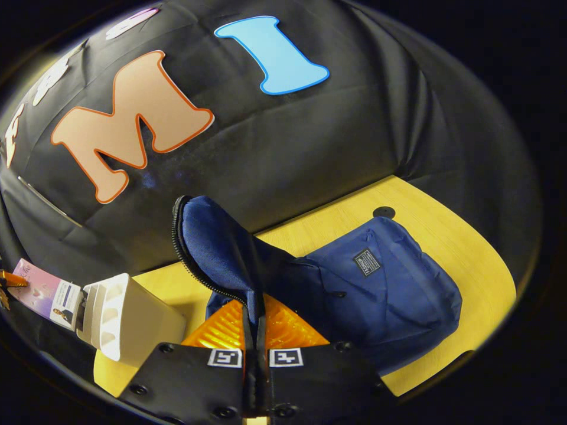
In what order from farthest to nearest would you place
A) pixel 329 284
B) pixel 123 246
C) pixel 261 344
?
pixel 123 246 → pixel 329 284 → pixel 261 344

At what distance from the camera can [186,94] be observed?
24.1 centimetres

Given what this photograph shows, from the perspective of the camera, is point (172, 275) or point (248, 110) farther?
point (172, 275)

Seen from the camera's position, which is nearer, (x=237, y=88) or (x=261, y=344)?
(x=261, y=344)

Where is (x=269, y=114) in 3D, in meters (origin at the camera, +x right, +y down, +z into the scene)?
(-0.020, -0.205, 0.306)

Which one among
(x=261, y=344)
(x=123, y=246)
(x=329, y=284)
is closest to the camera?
(x=261, y=344)

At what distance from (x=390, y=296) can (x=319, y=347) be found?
206 millimetres

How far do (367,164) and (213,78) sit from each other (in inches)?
15.43

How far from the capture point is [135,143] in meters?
0.25

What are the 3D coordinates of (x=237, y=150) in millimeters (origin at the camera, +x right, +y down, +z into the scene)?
(-83, -134, 329)

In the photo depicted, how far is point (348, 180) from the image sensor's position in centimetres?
43.2

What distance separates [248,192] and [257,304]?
1.005 feet

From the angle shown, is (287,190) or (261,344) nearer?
(261,344)

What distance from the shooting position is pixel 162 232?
15.17 inches

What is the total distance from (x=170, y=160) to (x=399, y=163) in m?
0.55

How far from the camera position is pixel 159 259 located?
0.44 metres

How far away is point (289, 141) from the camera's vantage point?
0.34 meters

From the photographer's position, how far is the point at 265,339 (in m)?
0.08

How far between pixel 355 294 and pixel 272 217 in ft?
0.89

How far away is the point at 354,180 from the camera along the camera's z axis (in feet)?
1.43

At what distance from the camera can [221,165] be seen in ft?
1.11

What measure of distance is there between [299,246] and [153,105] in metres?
0.42

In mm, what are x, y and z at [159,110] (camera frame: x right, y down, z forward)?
(-213, -215, 238)
